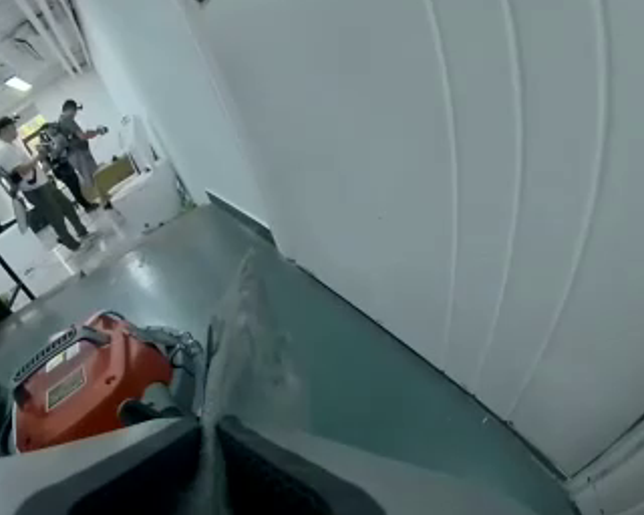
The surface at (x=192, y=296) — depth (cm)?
About 102.5 centimeters
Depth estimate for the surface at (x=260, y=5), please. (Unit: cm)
About 42.1 centimeters
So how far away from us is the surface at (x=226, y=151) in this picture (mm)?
About 1027 millimeters
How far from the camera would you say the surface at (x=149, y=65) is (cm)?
About 114.8 centimeters
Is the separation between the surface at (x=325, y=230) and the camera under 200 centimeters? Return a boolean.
True
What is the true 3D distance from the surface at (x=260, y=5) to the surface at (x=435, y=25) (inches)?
About 12.2 inches
